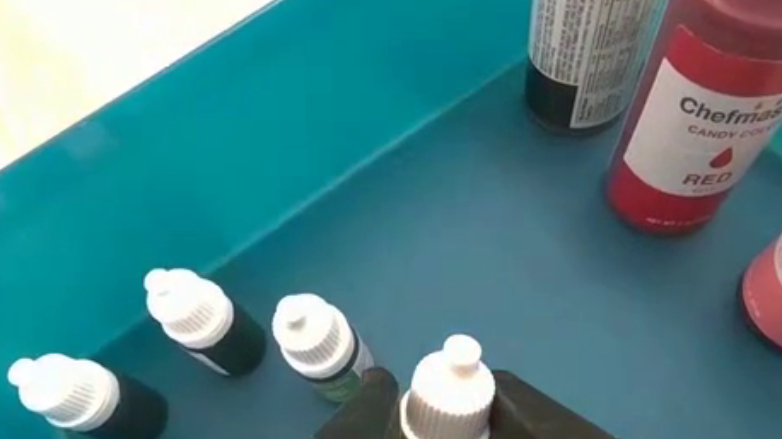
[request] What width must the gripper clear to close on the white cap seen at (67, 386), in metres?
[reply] Close to 0.017 metres.
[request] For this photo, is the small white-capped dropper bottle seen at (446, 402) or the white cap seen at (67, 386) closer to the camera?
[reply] The small white-capped dropper bottle sits closer.
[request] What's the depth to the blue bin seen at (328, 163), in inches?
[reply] About 7.3 inches from the camera.
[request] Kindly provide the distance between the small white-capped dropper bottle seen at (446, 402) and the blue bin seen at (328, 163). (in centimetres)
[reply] 11.7 centimetres
